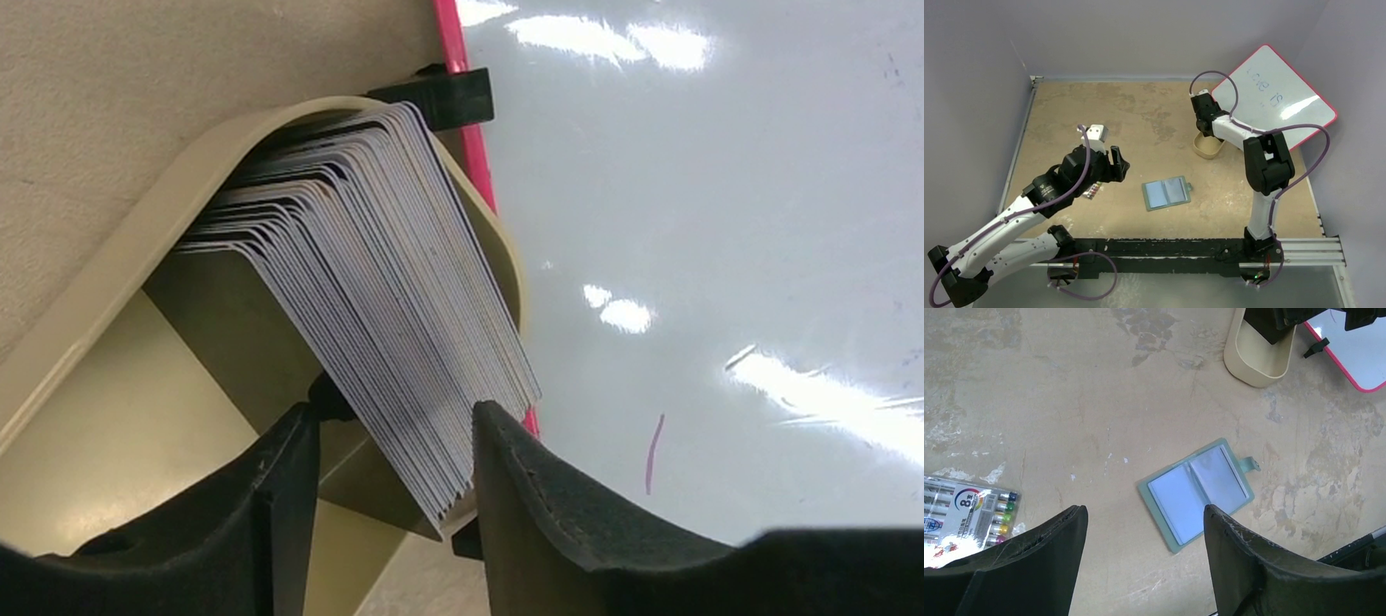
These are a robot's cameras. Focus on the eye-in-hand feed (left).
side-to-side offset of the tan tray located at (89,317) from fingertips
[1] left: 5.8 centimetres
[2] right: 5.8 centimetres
1
